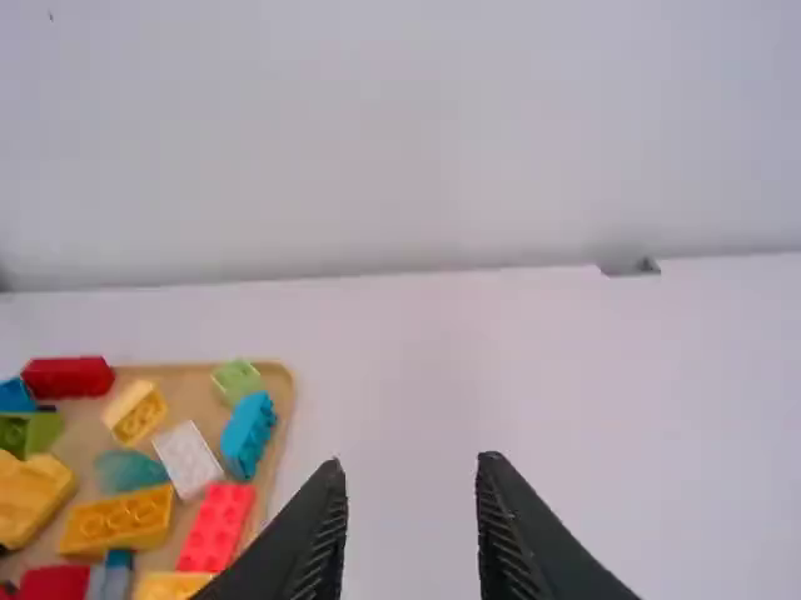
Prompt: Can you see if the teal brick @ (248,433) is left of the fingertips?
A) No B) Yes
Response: B

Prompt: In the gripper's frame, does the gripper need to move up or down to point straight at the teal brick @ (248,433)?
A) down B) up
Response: A

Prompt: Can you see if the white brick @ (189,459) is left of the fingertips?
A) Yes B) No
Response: A

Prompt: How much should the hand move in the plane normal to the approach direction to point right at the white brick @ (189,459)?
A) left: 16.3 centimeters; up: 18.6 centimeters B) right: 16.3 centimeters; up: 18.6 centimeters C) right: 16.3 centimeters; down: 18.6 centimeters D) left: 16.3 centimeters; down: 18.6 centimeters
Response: D

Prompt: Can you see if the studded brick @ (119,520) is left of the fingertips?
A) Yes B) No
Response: A

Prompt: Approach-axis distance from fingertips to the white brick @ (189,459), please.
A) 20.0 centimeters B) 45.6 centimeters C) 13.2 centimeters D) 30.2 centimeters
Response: A

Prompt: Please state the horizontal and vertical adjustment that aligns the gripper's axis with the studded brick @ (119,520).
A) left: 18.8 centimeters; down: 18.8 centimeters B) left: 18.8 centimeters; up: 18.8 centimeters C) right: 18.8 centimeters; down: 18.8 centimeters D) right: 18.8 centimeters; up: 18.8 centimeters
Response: A

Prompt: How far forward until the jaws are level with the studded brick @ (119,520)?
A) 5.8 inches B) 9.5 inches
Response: A

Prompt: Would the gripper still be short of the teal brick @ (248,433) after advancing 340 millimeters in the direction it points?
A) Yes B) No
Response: B

